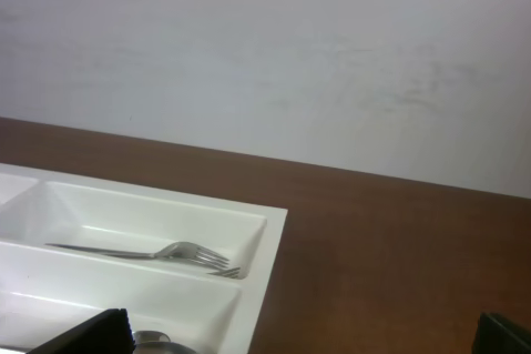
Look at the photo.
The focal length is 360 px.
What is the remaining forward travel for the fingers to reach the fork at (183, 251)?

Roughly 23.5 centimetres

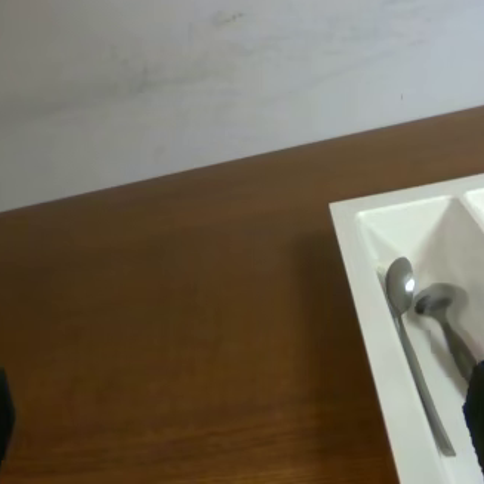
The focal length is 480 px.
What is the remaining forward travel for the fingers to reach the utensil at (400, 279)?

Roughly 20.5 centimetres

